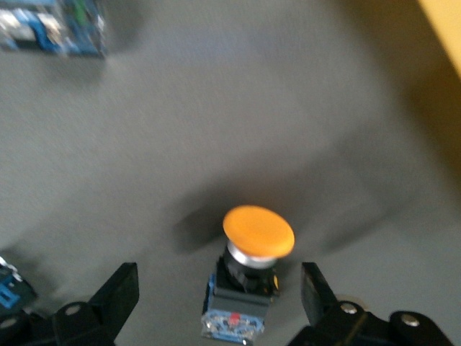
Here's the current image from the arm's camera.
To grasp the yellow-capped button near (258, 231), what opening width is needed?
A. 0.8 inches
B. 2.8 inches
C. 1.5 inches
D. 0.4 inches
C.
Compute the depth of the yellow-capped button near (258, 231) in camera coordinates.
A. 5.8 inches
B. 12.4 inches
A.
